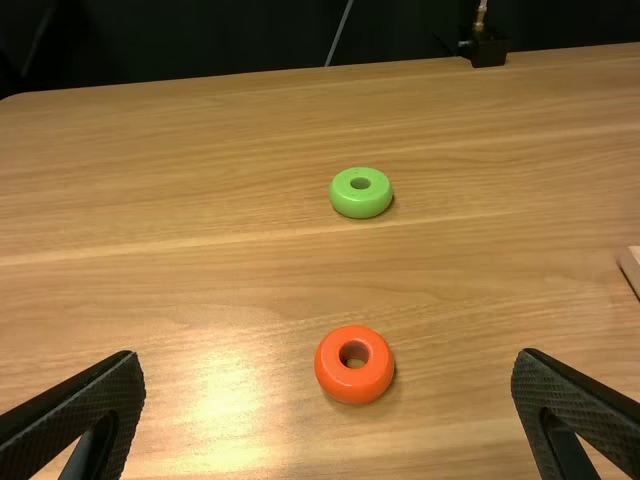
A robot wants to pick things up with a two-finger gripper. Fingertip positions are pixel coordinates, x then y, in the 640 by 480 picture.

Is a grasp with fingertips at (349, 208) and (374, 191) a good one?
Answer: No

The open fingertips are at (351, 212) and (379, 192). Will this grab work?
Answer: No

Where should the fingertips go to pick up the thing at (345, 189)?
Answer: [[317, 198], [404, 199]]

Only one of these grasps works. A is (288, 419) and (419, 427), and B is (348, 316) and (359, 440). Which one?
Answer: B

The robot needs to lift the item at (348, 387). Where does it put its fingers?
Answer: [[296, 369], [411, 373]]

